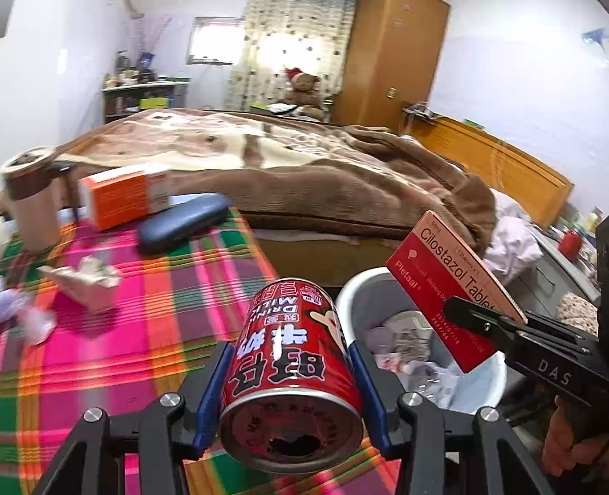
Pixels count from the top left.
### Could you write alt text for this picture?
A gripper holds a red drink can beside a plaid-covered table in a bedroom, while a second gripper holds a red medicine box over a bin.

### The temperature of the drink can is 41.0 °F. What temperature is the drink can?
41.0 °F

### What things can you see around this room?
There's a red can, a red tablet box, two black grippers, a bin with trash, a plaid tablecloth, a dark blue case, an orange and white box, a tumbler, a bed with a brown blanket, a wooden wardrobe, a curtain and a teddy bear.

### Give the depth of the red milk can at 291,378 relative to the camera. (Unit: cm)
About 7.5 centimetres

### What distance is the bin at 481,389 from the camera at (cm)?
About 25.5 centimetres

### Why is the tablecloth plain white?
It isn't plain white; it has a colorful plaid pattern with pink, green and other colors.

